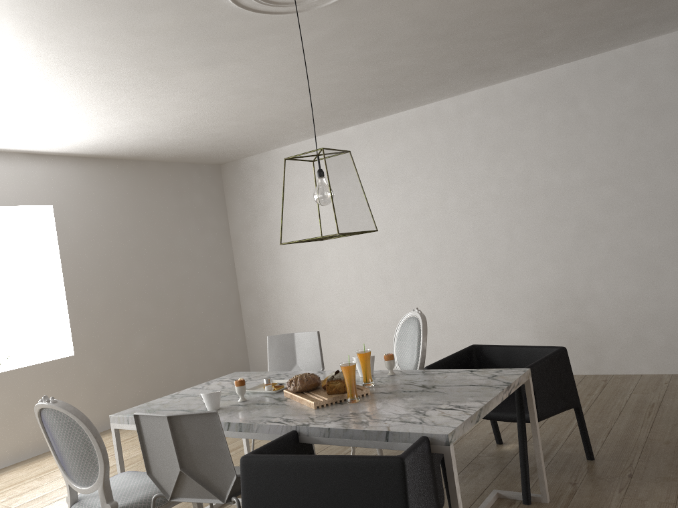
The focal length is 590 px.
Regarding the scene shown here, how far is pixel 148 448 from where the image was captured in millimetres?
2107

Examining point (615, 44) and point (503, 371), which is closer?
point (503, 371)

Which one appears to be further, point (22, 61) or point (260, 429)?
point (22, 61)

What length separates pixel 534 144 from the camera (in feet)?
15.3

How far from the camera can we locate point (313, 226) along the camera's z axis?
5.93m

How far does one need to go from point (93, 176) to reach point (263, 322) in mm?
2286

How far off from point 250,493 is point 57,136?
353cm

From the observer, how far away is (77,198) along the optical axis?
16.8 ft

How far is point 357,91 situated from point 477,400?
112 inches

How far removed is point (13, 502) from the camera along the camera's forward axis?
3552 mm

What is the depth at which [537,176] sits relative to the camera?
15.3ft

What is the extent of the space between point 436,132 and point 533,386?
295 cm

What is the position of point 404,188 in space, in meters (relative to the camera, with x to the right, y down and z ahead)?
(0.59, -0.59, 5.33)

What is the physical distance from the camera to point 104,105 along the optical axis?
12.7ft

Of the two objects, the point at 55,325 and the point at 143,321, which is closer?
the point at 55,325

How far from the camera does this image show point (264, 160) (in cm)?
622

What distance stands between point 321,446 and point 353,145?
2902 mm

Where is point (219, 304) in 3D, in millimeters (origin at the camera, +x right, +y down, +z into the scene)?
(-1275, 538, 6315)

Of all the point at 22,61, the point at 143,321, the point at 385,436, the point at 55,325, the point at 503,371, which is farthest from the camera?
the point at 143,321

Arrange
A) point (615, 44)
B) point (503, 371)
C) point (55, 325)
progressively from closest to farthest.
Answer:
point (503, 371), point (615, 44), point (55, 325)

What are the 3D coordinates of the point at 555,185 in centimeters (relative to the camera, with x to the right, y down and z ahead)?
(167, -53, 460)

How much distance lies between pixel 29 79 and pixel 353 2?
1806mm

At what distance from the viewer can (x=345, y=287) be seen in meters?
5.77
